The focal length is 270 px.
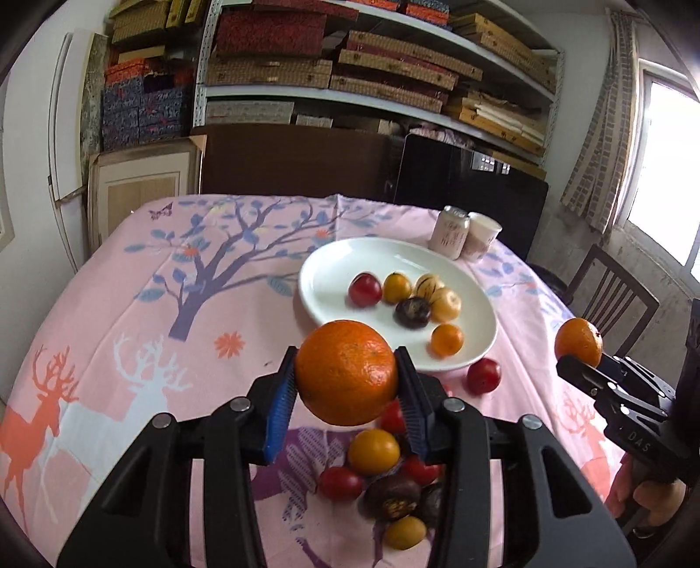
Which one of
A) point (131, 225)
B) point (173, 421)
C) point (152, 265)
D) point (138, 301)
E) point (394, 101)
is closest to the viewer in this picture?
point (173, 421)

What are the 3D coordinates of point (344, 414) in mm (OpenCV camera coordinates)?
(-1, 48, 94)

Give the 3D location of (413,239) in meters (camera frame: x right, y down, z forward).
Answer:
(0.136, -0.099, 0.528)

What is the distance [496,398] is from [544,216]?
1601 mm

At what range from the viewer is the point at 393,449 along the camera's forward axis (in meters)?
0.169

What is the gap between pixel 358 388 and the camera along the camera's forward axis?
3.64 inches

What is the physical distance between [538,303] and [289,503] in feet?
1.575

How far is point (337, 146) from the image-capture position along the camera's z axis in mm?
1043

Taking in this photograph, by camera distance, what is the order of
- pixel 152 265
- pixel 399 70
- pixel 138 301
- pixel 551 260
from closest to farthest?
1. pixel 138 301
2. pixel 152 265
3. pixel 399 70
4. pixel 551 260

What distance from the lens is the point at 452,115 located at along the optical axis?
102.4 centimetres

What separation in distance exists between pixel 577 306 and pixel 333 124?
161.1 centimetres

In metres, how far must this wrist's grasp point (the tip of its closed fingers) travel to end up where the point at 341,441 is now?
0.112

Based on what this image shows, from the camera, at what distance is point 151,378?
195 mm

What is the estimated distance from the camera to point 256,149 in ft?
3.226

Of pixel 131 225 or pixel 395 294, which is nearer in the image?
pixel 395 294

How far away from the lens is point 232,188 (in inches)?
40.74

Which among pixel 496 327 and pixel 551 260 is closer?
pixel 496 327

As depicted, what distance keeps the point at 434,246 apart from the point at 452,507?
491 mm

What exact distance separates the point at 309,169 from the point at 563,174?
1454 mm

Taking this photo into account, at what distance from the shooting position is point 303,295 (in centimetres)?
27.9

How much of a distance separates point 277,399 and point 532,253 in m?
1.837

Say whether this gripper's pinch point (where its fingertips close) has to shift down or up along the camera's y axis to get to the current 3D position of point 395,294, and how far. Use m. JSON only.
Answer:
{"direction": "up", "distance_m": 0.027}

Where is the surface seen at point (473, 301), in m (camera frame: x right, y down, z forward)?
(0.180, 0.019, 0.352)

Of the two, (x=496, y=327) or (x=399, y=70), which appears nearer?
(x=496, y=327)

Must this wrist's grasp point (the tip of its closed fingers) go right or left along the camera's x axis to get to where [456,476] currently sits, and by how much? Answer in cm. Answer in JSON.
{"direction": "right", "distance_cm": 2.5}

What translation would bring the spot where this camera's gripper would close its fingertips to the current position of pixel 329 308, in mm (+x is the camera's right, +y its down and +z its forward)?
(-20, -11, 180)

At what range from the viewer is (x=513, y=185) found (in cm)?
115.1
